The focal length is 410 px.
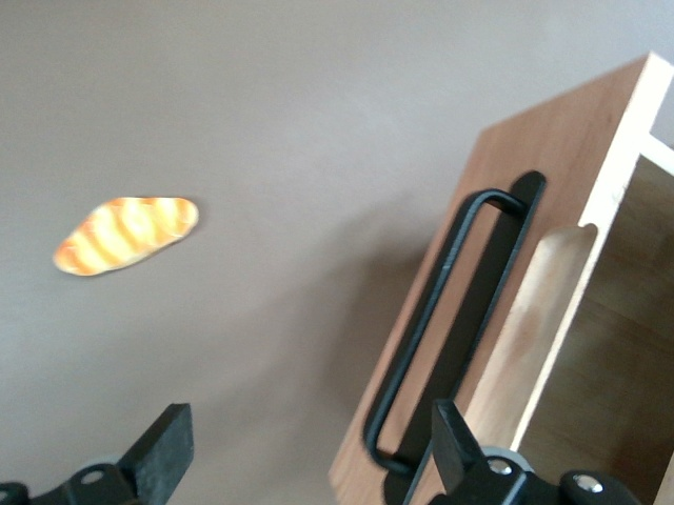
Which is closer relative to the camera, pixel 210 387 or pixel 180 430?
pixel 180 430

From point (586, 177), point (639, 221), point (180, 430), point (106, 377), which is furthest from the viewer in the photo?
point (106, 377)

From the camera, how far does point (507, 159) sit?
27.7 cm

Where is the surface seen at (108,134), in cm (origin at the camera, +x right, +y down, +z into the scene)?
(-23.3, -12.5, 40.9)

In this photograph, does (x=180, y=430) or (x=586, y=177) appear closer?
(x=180, y=430)

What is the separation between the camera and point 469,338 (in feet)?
0.729

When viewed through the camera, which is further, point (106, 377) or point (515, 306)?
point (106, 377)

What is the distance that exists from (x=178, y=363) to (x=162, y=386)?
2.9cm

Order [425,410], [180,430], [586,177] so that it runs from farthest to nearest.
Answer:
[425,410], [586,177], [180,430]

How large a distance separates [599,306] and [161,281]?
41.1 cm

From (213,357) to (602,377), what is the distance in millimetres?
375

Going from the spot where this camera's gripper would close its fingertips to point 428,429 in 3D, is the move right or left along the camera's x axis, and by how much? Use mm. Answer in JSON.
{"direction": "right", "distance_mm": 60}

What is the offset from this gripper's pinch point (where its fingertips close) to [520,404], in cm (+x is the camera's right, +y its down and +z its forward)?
(9.9, 1.8, 3.3)

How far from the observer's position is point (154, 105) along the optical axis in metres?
0.417

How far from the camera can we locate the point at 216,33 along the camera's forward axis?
1.399 feet

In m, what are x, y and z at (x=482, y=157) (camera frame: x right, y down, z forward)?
(0.109, -0.077, 0.311)

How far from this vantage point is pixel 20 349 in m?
0.402

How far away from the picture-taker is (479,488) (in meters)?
0.094

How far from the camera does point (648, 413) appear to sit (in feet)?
1.147

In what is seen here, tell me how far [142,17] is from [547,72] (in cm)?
47.6

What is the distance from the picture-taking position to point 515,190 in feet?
0.795

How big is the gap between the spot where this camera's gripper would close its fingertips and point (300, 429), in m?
0.342

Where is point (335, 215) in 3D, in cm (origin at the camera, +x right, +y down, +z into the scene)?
(-0.5, -5.0, 46.7)

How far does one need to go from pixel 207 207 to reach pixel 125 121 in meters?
0.117

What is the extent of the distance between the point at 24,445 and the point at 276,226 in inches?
13.14

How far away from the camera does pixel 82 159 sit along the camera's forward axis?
404 millimetres

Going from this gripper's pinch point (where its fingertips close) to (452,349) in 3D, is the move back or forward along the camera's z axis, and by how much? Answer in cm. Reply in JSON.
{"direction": "forward", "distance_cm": 6.6}
